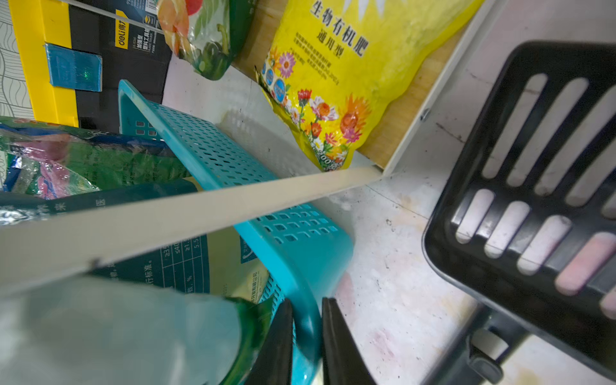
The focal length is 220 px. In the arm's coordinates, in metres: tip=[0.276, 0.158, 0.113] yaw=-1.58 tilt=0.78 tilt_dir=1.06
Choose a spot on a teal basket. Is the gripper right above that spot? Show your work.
Teal basket: at (300, 245)
Where the gripper would land: (390, 244)
Gap right in the picture ≈ -0.034 m
Gap up in the picture ≈ 0.010 m
Picture right, in the arm's axes = (cos(yaw), sin(yaw)) = (cos(-1.58), sin(-1.58)) = (-0.009, -1.000)
Picture up, in the arm's axes = (-sin(yaw), cos(yaw)) = (1.000, -0.009)
Move = gap right × picture right + gap up × picture up = -0.034 × (-0.009, -1.000) + 0.010 × (1.000, -0.009) = (0.010, 0.034) m
Goal = tip + move = (0.276, 0.158) + (0.010, 0.034) = (0.286, 0.192) m
Distance to move = √(0.010² + 0.034²) = 0.035 m
Lined up (within 0.02 m)? 0.035 ≥ 0.02, so no
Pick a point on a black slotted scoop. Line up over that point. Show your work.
Black slotted scoop: at (546, 294)
Where the gripper would land: (390, 244)
Gap right in the picture ≈ 0.084 m
Gap up in the picture ≈ -0.004 m
Picture right, in the arm's axes = (cos(yaw), sin(yaw)) = (cos(-1.58), sin(-1.58)) = (-0.009, -1.000)
Picture up, in the arm's axes = (-sin(yaw), cos(yaw)) = (1.000, -0.009)
Move = gap right × picture right + gap up × picture up = 0.084 × (-0.009, -1.000) + (-0.004) × (1.000, -0.009) = (-0.005, -0.084) m
Goal = tip + move = (0.276, 0.158) + (-0.005, -0.084) = (0.271, 0.074) m
Distance to move = √((-0.005)² + (-0.084)²) = 0.084 m
Lined up to begin with (within 0.02 m)? 0.084 ≥ 0.02, so no
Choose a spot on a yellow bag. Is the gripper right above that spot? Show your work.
Yellow bag: at (349, 51)
Where the gripper would land: (390, 244)
Gap right in the picture ≈ -0.005 m
Gap up in the picture ≈ 0.116 m
Picture right, in the arm's axes = (cos(yaw), sin(yaw)) = (cos(-1.58), sin(-1.58)) = (-0.009, -1.000)
Picture up, in the arm's axes = (-sin(yaw), cos(yaw)) = (1.000, -0.009)
Move = gap right × picture right + gap up × picture up = -0.005 × (-0.009, -1.000) + 0.116 × (1.000, -0.009) = (0.116, 0.004) m
Goal = tip + move = (0.276, 0.158) + (0.116, 0.004) = (0.392, 0.162) m
Distance to move = √(0.116² + 0.004²) = 0.116 m
Lined up (within 0.02 m)? 0.116 ≥ 0.02, so no
